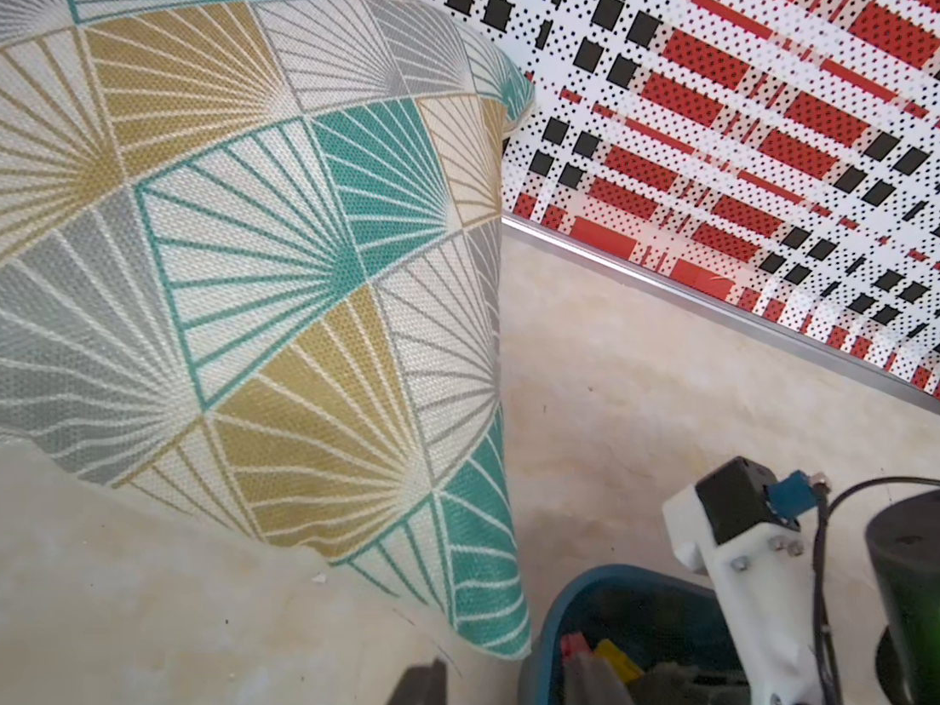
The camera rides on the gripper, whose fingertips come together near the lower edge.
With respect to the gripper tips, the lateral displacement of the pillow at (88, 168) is 135 millimetres to the left.
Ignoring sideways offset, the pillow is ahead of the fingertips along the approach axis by 133 millimetres.
